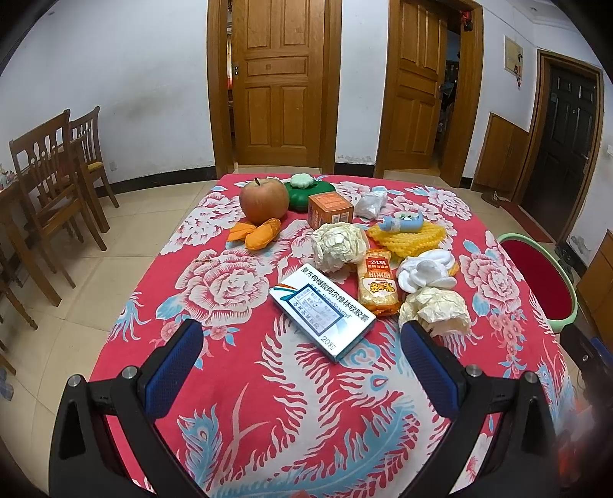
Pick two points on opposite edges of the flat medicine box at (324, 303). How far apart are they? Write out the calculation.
Physical span ≈ 5.1 cm
Edge pixels: (301, 330), (340, 287)
Span in the image = √((340 − 301)² + (330 − 287)²) = 58 px
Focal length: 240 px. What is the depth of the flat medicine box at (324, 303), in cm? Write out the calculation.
Depth = focal length × physical span / span in the image = 240 × 5.1 / 58 = 21.1 cm
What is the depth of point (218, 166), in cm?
179.0
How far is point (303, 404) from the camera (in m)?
0.152
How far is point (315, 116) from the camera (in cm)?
174.2
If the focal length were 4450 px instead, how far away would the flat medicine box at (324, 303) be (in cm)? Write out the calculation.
Depth = focal length × physical span / span in the image = 4450 × 5.1 / 58 = 391.3 cm
